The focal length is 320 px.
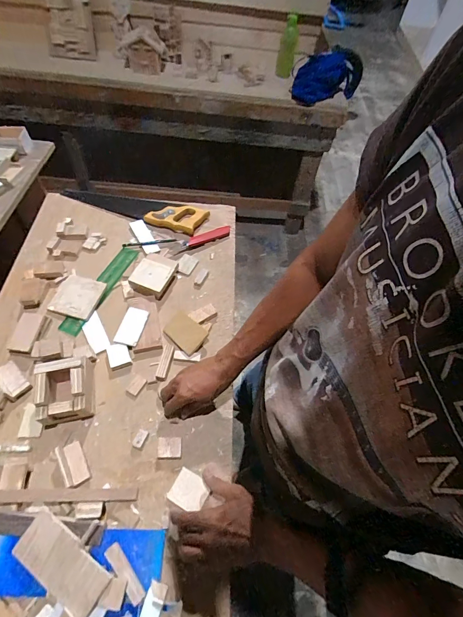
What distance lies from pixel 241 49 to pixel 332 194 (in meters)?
0.926

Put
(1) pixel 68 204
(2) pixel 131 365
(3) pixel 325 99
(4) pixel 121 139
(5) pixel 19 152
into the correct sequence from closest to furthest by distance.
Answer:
(2) pixel 131 365 → (1) pixel 68 204 → (5) pixel 19 152 → (3) pixel 325 99 → (4) pixel 121 139

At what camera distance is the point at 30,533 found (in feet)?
1.511

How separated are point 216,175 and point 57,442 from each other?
1.514m

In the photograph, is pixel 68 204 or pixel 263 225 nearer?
pixel 68 204

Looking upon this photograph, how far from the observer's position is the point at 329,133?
4.717 ft

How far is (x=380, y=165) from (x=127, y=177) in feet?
5.634

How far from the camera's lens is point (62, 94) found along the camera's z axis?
1.370 metres

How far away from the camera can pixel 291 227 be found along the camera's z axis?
189.5 cm

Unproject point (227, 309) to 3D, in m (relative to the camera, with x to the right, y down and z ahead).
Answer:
(-0.009, 0.002, 0.734)

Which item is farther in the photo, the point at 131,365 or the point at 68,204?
the point at 68,204

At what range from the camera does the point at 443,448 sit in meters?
0.200

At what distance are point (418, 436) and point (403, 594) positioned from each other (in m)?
0.261

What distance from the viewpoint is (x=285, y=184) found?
1.667 m

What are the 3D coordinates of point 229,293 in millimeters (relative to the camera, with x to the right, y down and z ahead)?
(-4, -34, 757)

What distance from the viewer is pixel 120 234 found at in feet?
2.715

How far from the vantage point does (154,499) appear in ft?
1.733

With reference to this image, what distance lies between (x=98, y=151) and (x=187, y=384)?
152.4cm

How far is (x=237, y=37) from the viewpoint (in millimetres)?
1429

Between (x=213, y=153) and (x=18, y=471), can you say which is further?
(x=213, y=153)

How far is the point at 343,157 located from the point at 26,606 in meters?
2.766

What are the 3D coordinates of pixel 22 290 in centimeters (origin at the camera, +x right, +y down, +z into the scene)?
(-45.0, -3.9, 69.5)

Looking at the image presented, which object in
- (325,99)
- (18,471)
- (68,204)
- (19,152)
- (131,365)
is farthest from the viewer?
(325,99)
